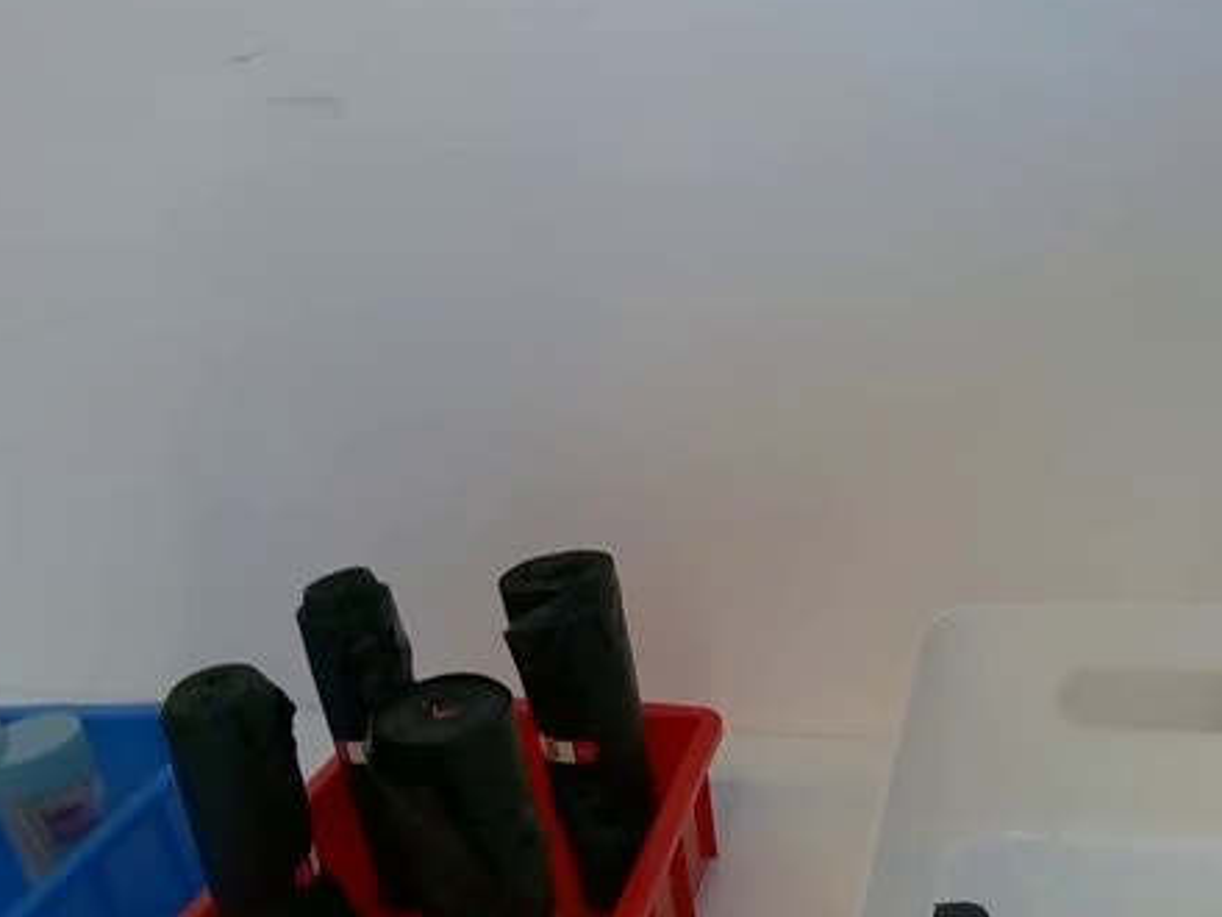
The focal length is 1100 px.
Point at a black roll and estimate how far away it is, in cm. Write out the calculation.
Pixel: (562, 596)
Endpoints: (542, 739), (643, 720)
Size in the image = √((643 - 542)² + (739 - 720)²) = 103 px
True size ≈ 4.3 cm
Depth = focal length · true size / size in the image = 1100 · 4.3 / 103 = 45.9 cm
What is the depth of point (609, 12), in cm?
48.5
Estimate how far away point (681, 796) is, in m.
0.455
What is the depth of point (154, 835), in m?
0.500
